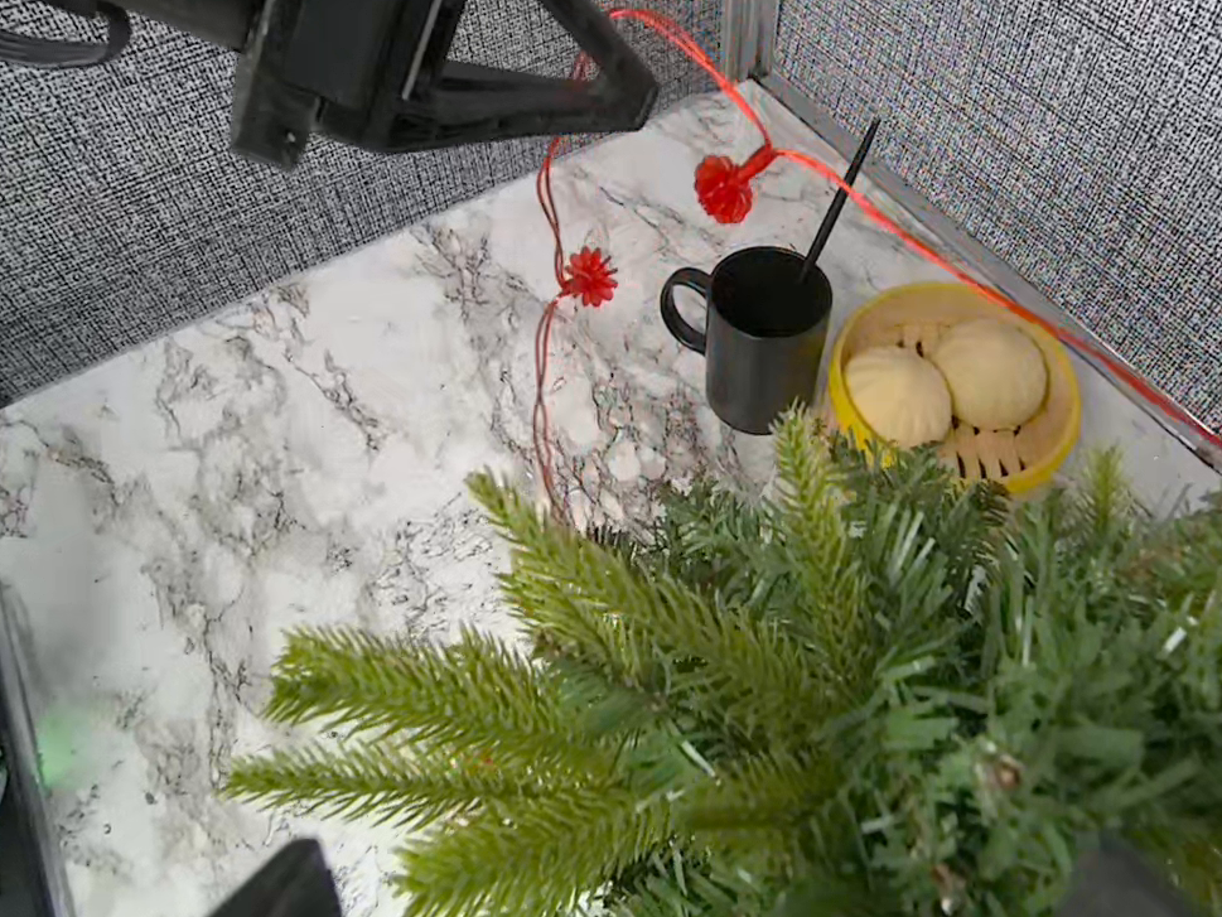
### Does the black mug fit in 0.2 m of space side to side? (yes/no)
Yes

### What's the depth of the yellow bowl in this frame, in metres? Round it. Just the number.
0.62

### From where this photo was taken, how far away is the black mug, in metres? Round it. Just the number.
0.60

